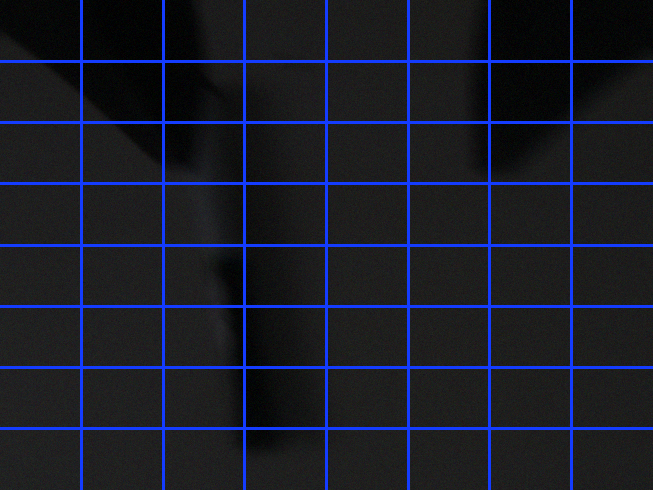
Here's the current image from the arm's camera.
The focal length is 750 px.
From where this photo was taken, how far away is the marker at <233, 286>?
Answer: About 28.1 centimeters.
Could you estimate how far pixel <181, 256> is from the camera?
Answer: About 29.7 centimeters.
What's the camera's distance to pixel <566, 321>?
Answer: About 26.8 centimeters.
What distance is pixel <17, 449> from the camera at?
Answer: About 30.0 centimeters.
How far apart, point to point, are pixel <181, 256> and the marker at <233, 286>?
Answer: About 3.0 centimeters.
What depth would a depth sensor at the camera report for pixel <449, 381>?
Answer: About 27.3 centimeters.
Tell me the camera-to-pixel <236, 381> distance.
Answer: About 27.5 centimeters.
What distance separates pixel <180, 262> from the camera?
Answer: About 29.7 centimeters.
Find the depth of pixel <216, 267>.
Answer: About 28.5 centimeters.
